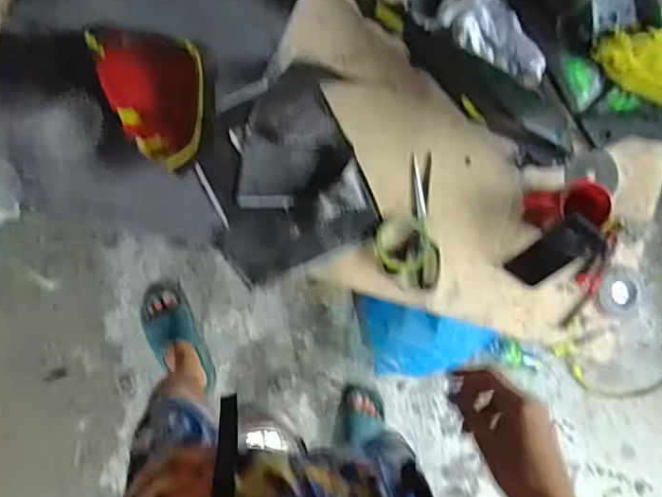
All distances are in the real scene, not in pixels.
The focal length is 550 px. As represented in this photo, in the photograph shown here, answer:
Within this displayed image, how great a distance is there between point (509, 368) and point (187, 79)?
97.1 centimetres

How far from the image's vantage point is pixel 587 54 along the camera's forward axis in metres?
0.961

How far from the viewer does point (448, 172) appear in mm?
973

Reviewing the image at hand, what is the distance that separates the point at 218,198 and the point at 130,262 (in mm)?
462

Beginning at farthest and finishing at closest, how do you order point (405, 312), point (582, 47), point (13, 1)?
point (405, 312) > point (582, 47) > point (13, 1)

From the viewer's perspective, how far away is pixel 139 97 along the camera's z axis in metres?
0.883

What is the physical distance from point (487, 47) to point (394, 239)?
0.362 meters

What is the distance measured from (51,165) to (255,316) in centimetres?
58.2

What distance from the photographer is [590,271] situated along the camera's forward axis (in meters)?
1.008

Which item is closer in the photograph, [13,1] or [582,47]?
[13,1]

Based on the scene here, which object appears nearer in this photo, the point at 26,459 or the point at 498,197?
the point at 498,197

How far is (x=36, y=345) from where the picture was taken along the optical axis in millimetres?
1246

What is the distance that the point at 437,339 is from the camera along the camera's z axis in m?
1.195

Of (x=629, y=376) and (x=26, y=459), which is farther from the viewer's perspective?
(x=629, y=376)

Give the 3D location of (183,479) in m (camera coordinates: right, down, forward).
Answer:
(-0.165, 0.258, 0.606)

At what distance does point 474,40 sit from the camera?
960 millimetres

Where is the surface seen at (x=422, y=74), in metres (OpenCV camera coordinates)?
(0.156, -0.295, 0.957)

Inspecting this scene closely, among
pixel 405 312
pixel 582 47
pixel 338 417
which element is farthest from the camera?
pixel 338 417

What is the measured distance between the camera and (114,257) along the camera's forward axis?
4.174 feet

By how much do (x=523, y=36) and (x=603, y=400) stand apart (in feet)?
3.110

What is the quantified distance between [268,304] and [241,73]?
0.584 m

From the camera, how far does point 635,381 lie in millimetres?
1413

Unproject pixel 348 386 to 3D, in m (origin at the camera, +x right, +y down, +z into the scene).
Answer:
(0.041, 0.332, 1.318)
